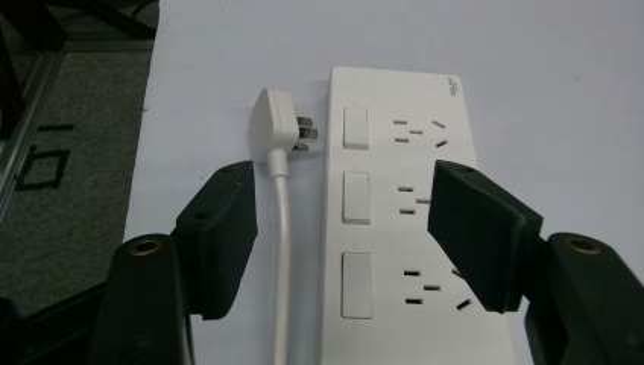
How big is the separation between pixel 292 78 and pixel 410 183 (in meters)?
0.12

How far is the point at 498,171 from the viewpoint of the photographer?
21.0 centimetres

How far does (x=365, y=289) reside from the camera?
0.15 metres

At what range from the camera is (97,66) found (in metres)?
0.99

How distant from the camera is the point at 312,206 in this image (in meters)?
0.19

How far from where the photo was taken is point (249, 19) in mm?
258

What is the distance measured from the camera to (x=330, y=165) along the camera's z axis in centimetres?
17.8

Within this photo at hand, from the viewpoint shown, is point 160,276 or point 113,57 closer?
point 160,276

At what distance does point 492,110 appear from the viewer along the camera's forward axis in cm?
23.1

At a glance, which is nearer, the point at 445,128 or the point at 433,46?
the point at 445,128

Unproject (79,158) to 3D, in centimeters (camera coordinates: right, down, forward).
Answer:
(-63.8, -6.3, 86.0)

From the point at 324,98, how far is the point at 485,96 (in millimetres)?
116

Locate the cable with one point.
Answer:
(284, 259)

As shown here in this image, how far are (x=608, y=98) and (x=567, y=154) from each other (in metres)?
0.07

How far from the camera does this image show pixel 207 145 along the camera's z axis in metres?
0.21

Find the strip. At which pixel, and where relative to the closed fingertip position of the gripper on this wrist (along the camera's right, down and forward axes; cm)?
[410, 228], offset (3.4, 2.1, 5.3)

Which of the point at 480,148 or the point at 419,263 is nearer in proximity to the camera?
the point at 419,263

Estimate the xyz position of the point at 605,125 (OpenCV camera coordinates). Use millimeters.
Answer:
(199, -40, 230)

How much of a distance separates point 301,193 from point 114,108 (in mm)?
958
